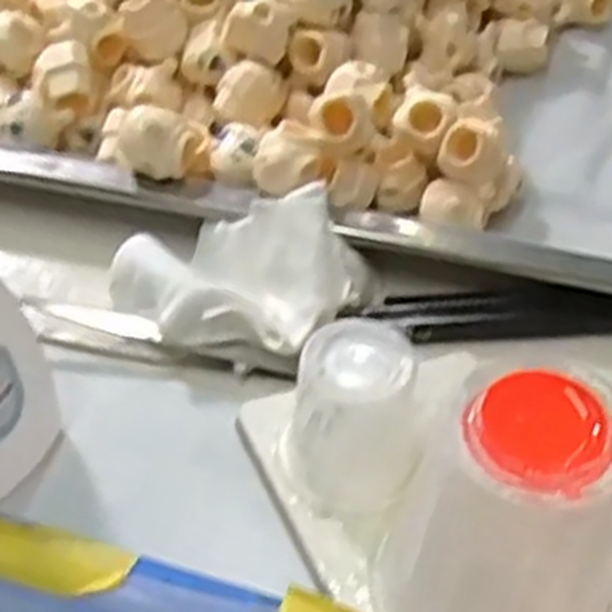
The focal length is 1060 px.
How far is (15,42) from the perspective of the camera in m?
0.36

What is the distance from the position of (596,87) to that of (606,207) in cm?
7.1

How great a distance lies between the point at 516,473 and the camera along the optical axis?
19.8 cm

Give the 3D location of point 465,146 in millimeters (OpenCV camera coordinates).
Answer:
(49, -48, 330)

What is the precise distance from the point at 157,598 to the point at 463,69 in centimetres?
23.2

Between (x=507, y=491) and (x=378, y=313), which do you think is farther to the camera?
(x=378, y=313)

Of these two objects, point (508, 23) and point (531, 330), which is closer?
point (531, 330)

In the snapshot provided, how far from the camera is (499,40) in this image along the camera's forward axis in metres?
0.40

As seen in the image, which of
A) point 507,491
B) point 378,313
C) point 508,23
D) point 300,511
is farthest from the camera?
point 508,23

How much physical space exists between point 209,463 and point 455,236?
0.10 metres

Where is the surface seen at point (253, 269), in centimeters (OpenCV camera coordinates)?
(-1.5, -1.0, 31.3)

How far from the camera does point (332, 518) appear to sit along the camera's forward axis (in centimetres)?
26.1

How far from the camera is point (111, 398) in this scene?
0.980ft

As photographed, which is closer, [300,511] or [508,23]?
[300,511]

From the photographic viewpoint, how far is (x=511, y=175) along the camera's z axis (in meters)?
0.35

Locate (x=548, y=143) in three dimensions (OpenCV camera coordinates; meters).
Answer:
(0.086, -0.057, 0.379)

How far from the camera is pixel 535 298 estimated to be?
325mm

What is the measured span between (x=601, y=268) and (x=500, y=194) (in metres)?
0.05

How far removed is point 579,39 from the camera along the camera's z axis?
0.43 m

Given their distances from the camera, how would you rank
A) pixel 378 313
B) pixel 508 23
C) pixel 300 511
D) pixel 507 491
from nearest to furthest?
pixel 507 491
pixel 300 511
pixel 378 313
pixel 508 23

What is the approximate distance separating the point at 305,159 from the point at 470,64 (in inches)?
3.60

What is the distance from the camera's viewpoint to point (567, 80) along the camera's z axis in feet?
1.34

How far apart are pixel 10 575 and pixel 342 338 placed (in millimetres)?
93
